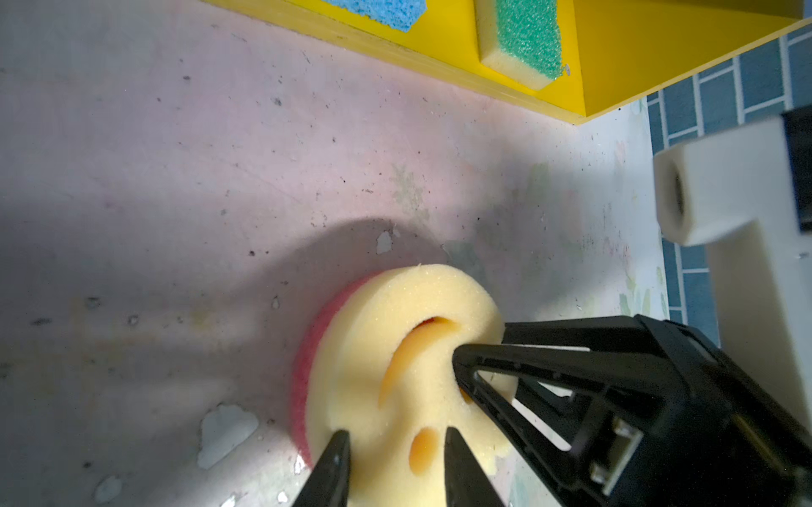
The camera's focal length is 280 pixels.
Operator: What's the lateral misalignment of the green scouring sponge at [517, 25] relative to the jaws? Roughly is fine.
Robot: Maybe 8 cm to the right.
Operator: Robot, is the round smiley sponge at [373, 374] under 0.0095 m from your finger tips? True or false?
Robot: False
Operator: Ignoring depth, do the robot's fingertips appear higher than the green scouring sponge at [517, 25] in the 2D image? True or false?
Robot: False.
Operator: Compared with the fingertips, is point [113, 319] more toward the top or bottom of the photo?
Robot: Point [113, 319] is nearer the top of the photo than the fingertips.
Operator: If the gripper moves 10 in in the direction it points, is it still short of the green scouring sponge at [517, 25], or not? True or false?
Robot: False
